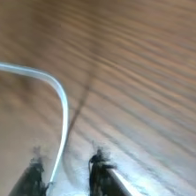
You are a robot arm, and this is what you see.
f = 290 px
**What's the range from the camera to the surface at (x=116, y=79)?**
9.6 in.

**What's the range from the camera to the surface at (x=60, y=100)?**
10.6 in.

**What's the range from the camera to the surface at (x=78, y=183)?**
10.3 in.

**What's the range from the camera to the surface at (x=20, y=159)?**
11.4 in.

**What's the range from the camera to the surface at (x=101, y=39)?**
9.9 in.

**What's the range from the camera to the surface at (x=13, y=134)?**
11.6 in.

